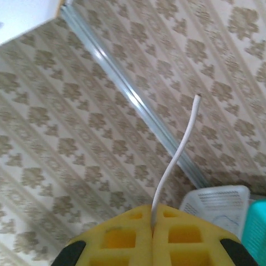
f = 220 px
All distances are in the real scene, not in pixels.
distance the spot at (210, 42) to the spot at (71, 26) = 526 mm
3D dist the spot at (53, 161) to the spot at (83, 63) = 365 mm
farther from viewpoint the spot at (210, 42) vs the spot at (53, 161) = the spot at (53, 161)
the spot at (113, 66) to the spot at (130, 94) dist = 122 mm
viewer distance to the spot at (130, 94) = 865 mm
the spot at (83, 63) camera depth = 811 mm
